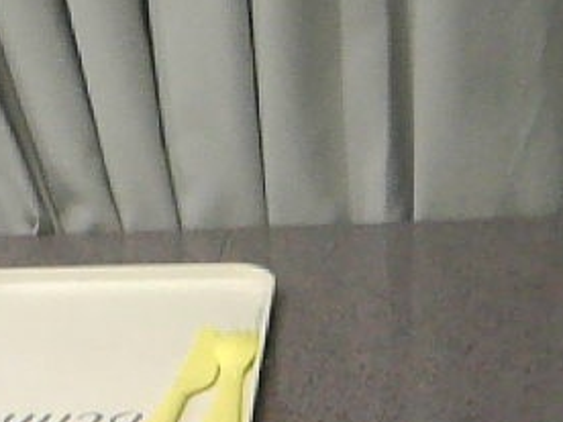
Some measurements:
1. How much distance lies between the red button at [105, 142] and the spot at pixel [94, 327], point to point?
There isn't a red button in this view.
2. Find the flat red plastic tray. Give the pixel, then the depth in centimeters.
I can't answer that: there isn't a flat red plastic tray in the photo.
